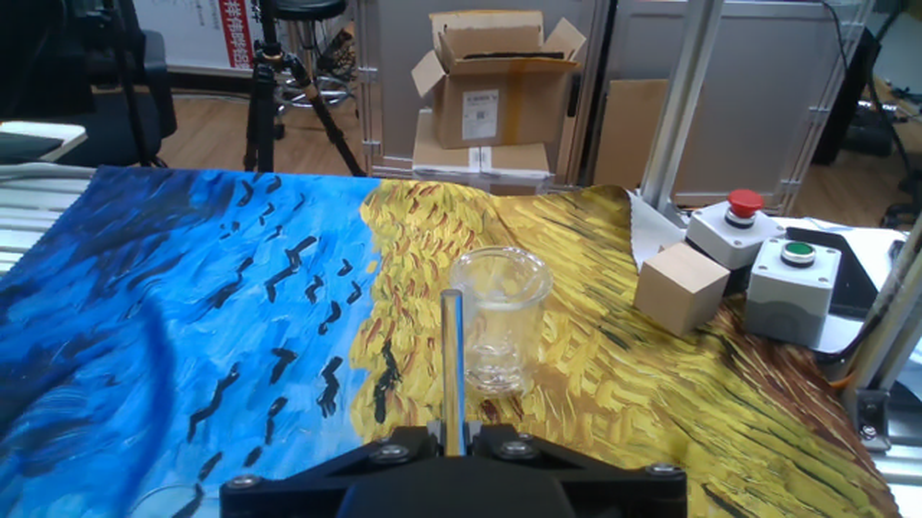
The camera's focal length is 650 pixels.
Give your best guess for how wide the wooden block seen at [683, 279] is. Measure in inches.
Around 3.5 inches
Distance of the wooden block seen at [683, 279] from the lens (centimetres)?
Around 61.6 centimetres
